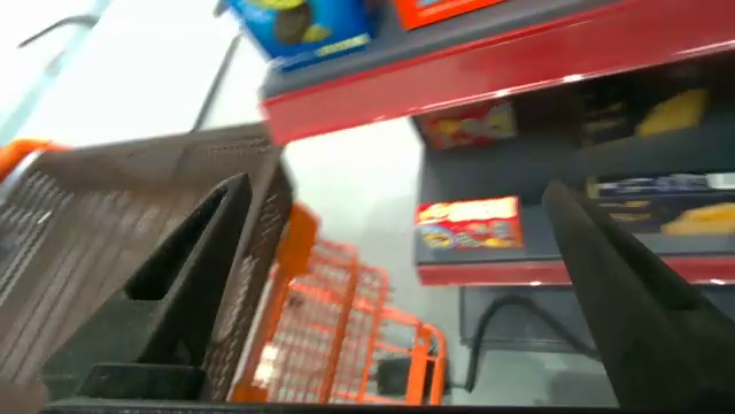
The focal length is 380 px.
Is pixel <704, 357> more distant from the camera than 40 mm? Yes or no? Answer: Yes.
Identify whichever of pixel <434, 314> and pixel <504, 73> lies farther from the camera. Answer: Pixel <434, 314>.
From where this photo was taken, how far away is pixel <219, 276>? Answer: ~105 mm.
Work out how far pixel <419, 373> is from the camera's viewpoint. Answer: ~939 mm.
